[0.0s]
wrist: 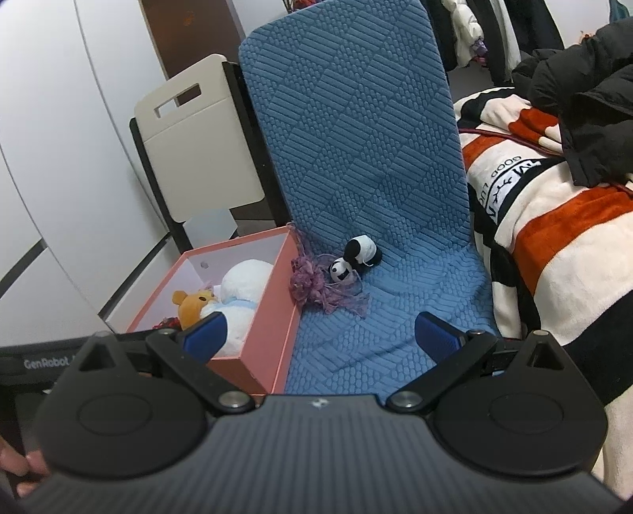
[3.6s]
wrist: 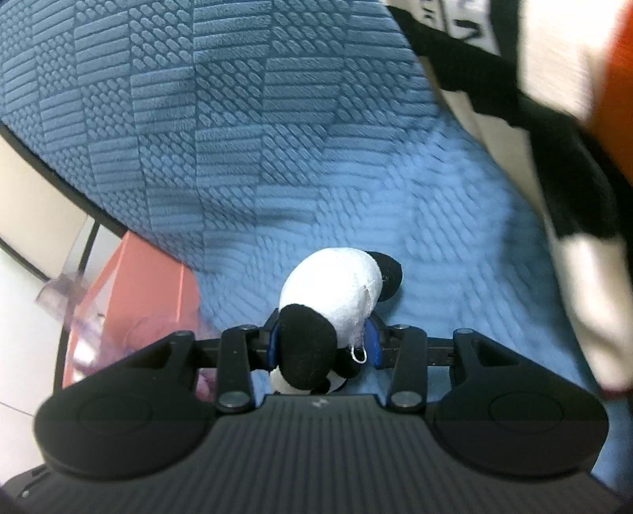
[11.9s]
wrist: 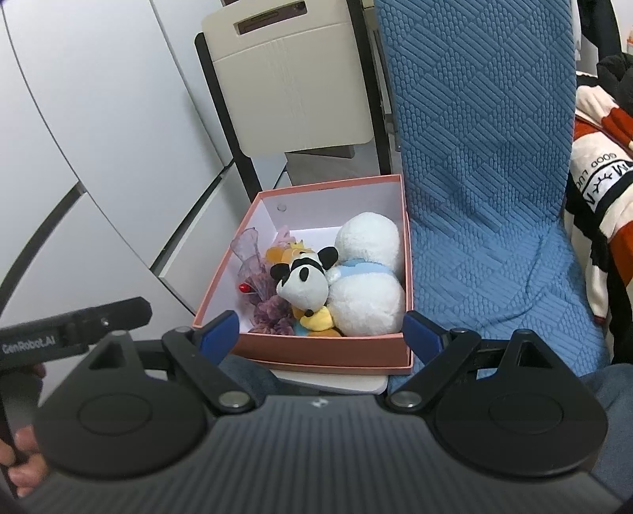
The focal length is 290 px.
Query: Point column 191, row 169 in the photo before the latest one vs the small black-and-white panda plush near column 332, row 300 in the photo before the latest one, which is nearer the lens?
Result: small black-and-white panda plush near column 332, row 300 in the photo before the latest one
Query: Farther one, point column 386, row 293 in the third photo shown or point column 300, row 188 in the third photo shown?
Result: point column 300, row 188 in the third photo shown
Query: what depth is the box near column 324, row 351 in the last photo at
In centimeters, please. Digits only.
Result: 35.2
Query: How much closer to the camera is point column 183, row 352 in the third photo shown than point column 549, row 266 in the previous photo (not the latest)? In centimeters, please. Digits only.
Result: 5.9
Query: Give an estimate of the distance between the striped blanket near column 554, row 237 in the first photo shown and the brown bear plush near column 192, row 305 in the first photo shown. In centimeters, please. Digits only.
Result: 54.8
